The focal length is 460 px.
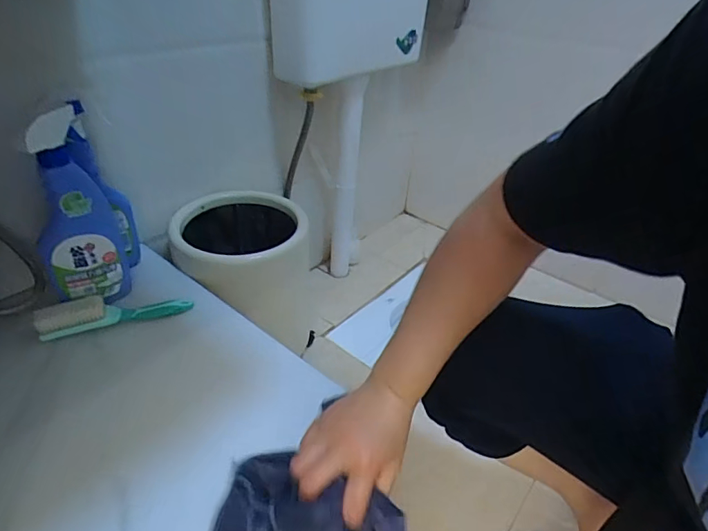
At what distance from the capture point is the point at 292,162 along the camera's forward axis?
102.2cm

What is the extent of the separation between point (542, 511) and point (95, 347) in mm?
707

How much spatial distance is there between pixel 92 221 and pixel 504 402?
1.818ft

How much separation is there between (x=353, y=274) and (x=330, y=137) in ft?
1.28

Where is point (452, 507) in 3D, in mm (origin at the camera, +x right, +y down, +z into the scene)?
(157, 386, 735)

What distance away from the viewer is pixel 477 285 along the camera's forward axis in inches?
17.31

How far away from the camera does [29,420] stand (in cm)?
50.5

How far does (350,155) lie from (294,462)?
34.15 inches

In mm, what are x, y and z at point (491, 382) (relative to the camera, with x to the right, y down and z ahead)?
(153, 129, 510)

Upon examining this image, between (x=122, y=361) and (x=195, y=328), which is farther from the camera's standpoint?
(x=195, y=328)

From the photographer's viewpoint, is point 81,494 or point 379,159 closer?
point 81,494

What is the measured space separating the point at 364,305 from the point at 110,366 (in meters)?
0.67

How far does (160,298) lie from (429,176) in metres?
0.99

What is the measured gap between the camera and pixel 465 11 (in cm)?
112.4

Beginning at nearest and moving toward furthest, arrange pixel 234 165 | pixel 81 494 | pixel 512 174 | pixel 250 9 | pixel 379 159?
1. pixel 512 174
2. pixel 81 494
3. pixel 250 9
4. pixel 234 165
5. pixel 379 159

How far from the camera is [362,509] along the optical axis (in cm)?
41.2

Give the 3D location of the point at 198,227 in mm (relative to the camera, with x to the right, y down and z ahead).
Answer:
(-292, -72, 865)

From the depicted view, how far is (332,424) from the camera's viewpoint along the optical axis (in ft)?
1.49

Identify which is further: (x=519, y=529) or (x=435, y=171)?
(x=435, y=171)

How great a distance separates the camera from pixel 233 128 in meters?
0.92

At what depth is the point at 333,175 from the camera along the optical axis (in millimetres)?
1115

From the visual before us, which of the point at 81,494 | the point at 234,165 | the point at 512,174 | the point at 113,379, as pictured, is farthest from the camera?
the point at 234,165

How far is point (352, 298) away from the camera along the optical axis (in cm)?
116.9
